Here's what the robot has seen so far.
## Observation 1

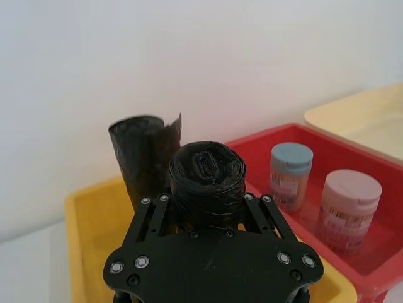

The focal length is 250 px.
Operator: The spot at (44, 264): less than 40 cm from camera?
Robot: Yep
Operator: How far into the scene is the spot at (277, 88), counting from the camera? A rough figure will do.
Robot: ~47 cm
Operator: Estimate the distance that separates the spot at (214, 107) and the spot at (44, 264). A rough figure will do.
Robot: ~32 cm
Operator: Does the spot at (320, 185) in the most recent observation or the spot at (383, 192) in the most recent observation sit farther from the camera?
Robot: The spot at (320, 185) in the most recent observation
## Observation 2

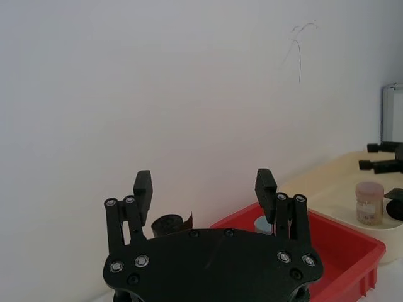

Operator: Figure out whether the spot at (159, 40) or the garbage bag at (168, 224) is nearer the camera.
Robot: The garbage bag at (168, 224)
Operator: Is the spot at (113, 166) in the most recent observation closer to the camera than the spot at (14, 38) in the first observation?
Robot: Nope
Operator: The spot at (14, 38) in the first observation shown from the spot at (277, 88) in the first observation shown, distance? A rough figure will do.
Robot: ~40 cm
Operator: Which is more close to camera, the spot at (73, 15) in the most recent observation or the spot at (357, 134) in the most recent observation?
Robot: The spot at (73, 15) in the most recent observation
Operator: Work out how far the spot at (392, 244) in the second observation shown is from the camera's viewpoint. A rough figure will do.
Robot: ~40 cm
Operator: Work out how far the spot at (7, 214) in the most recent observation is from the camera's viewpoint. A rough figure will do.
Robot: ~39 cm
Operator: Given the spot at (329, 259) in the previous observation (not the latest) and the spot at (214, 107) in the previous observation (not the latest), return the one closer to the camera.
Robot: The spot at (329, 259) in the previous observation (not the latest)
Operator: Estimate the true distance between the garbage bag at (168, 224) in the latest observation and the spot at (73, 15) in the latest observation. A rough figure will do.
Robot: ~36 cm
